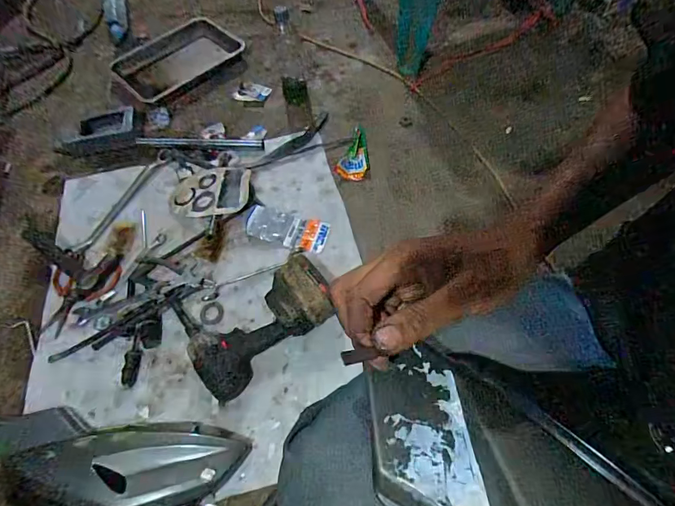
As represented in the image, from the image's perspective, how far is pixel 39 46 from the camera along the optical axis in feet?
3.80

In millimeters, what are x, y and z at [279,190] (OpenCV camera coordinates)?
(-132, -142, 905)

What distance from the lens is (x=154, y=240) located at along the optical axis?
0.84 m

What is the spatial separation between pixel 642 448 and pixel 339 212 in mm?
648

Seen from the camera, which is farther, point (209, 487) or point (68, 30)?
point (68, 30)

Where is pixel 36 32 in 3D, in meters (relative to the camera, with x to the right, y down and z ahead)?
(-0.939, -0.689, 1.239)

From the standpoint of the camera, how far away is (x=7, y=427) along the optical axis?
652mm

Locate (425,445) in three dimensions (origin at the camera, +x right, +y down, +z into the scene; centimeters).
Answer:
(5.7, 12.5, 25.7)

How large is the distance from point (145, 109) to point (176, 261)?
518 millimetres

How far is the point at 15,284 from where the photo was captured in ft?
2.66

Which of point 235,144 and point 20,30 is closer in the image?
point 235,144

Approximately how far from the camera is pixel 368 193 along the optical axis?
89.8 centimetres

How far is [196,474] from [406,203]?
64.6cm

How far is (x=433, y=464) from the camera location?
251 mm

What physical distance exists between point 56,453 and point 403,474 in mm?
618

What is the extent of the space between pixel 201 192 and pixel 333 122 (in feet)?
1.27

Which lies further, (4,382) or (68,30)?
(68,30)

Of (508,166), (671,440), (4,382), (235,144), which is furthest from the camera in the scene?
(235,144)

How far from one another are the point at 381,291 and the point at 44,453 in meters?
0.66

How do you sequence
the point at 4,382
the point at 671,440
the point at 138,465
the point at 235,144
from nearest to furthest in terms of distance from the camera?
1. the point at 671,440
2. the point at 138,465
3. the point at 4,382
4. the point at 235,144

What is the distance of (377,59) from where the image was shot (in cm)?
112.7

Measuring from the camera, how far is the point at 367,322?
0.25 metres

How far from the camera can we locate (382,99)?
1079mm
